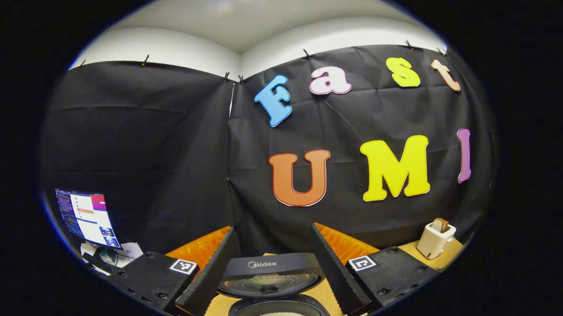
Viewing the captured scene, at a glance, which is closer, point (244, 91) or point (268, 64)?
point (244, 91)

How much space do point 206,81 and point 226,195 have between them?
84.1 centimetres

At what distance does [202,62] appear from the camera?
40.08 inches

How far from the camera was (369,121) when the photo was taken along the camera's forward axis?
56.3cm

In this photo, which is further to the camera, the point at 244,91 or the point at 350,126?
the point at 244,91

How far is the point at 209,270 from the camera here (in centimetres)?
6.0

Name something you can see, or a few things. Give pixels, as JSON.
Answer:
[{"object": "lit monitor", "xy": [88, 218]}, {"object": "dark round rice cooker", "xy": [275, 307]}]

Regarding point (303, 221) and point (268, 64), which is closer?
point (303, 221)

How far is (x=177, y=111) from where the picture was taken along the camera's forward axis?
653 mm

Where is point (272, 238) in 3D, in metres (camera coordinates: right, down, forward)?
(-0.047, 0.506, 0.740)

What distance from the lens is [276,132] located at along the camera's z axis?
797 mm

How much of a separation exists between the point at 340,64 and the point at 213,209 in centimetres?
114.9

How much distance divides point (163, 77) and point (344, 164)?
3.523 ft

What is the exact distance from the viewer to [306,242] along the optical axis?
0.65 meters

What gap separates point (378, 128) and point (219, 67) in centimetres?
146.9

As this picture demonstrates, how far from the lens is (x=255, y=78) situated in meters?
0.89

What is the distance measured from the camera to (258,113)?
861 mm

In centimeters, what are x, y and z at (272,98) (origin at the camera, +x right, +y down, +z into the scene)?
(-4.7, -38.6, 80.2)
